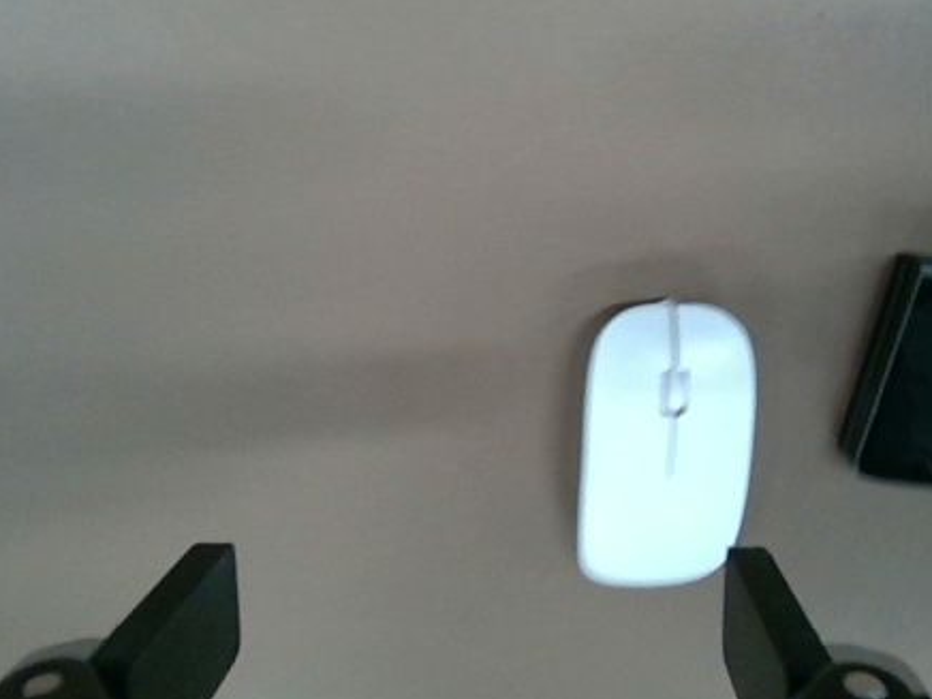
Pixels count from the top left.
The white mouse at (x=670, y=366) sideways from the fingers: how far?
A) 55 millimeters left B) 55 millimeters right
B
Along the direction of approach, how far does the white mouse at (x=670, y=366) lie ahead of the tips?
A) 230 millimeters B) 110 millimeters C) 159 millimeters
B
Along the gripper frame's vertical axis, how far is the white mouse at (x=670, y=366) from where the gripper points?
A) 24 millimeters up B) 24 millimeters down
A
